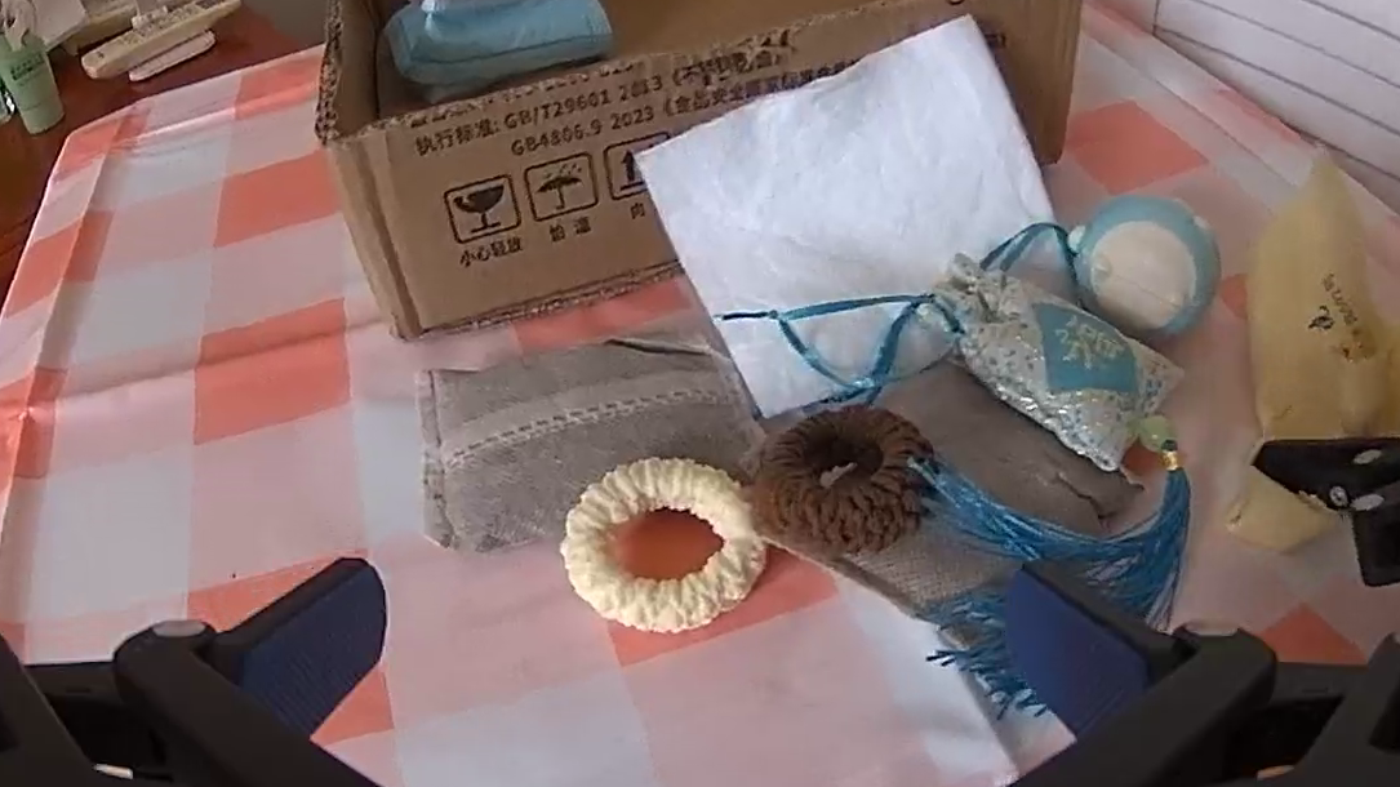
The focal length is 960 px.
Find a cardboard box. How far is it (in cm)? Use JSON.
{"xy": [578, 199], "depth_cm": 28.4}
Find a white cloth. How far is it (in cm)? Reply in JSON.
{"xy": [849, 238], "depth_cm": 28.9}
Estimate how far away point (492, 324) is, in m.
0.30
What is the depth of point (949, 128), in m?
0.28
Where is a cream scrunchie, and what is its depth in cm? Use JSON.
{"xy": [662, 541], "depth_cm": 23.1}
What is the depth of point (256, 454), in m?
0.27
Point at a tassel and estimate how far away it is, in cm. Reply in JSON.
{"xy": [1141, 564], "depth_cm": 20.5}
